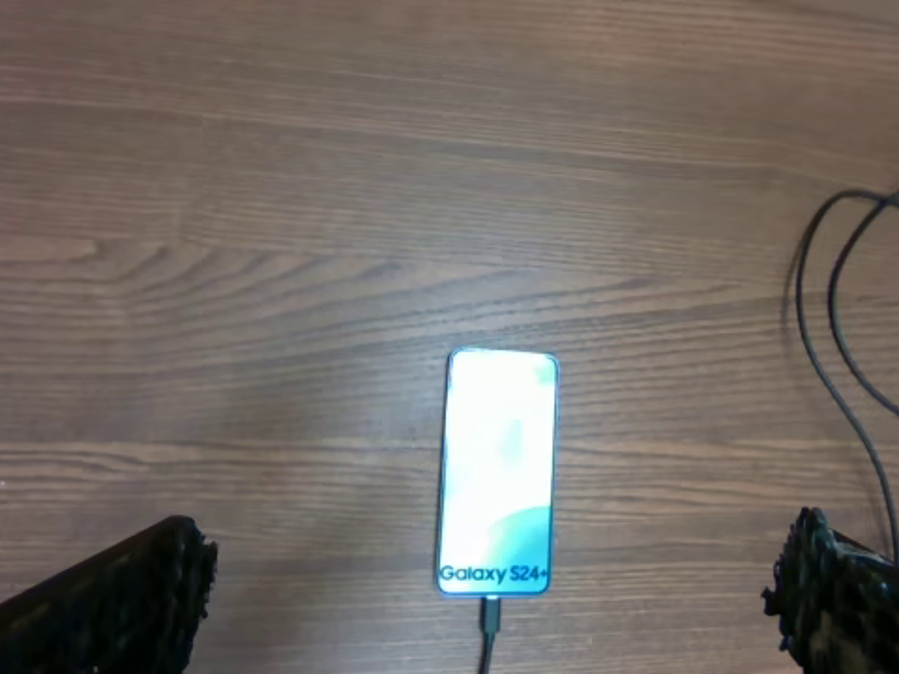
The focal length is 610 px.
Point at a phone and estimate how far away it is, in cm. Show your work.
Pixel: (504, 382)
Edge pixels: (493, 595), (502, 350)
Span in the image = sqrt((502 - 493)^2 + (595 - 350)^2) = 245 px
Physical span ≈ 15.9 cm
Depth = focal length * physical span / span in the image = 610 * 15.9 / 245 = 39.6 cm
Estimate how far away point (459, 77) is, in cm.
44.7
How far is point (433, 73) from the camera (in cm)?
44.3
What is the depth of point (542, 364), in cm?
42.0
